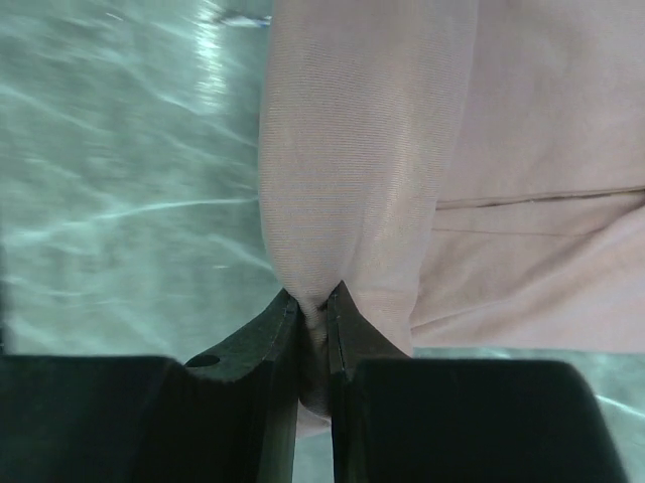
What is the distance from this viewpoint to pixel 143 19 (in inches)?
6.81

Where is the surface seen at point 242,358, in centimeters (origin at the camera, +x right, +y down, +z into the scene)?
(-1.7, 2.3, 7.6)

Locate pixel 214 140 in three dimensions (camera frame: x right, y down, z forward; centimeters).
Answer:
(-5.4, -4.6, 18.4)

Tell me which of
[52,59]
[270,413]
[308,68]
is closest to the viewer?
[270,413]

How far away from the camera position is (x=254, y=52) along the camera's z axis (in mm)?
178

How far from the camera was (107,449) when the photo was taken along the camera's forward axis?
0.095 ft

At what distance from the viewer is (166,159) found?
18.5cm

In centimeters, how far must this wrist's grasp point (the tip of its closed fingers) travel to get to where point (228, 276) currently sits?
6.6

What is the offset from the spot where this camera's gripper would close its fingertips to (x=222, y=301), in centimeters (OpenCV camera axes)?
(-4.9, 1.3, 5.0)

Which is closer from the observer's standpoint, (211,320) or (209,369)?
(209,369)

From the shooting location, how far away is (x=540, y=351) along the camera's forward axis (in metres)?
0.21

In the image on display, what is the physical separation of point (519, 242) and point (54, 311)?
23.3 centimetres

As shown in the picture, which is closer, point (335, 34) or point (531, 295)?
point (335, 34)

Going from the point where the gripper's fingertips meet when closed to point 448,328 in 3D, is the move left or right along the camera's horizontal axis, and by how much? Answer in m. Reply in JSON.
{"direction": "right", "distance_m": 0.064}

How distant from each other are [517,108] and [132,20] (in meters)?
0.18

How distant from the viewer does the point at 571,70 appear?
0.581 feet

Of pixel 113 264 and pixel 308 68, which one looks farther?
pixel 113 264

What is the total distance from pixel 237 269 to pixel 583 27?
0.632 feet

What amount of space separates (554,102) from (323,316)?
0.485 feet

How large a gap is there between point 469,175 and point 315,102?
0.293 feet

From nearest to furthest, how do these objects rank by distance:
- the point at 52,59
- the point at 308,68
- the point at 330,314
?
the point at 330,314, the point at 308,68, the point at 52,59

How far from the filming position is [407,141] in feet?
0.52

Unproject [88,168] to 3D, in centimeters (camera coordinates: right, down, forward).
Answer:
(-11.4, -3.3, 18.4)

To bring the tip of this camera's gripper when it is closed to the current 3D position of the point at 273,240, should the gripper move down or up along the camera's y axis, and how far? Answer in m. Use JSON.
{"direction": "up", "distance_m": 0.018}

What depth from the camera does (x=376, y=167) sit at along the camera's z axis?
0.15 metres

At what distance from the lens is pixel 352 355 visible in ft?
0.26

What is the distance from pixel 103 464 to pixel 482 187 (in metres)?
0.18
